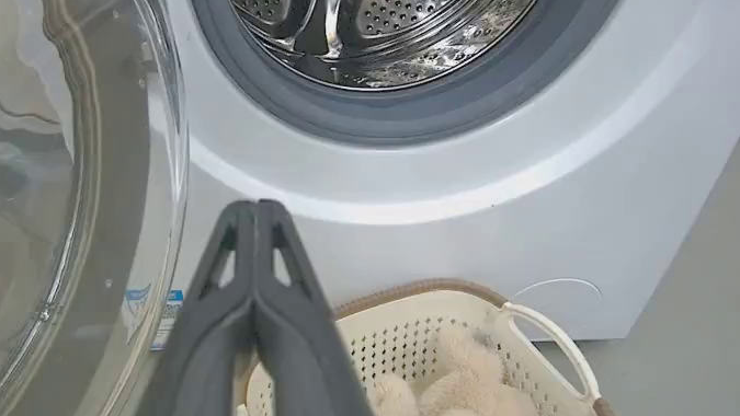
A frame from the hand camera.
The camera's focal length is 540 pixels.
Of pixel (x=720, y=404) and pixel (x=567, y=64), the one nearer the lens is pixel (x=567, y=64).
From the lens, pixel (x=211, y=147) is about 479 mm away.
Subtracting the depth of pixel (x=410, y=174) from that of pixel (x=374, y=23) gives 291 mm.
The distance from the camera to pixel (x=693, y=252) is 882 mm.
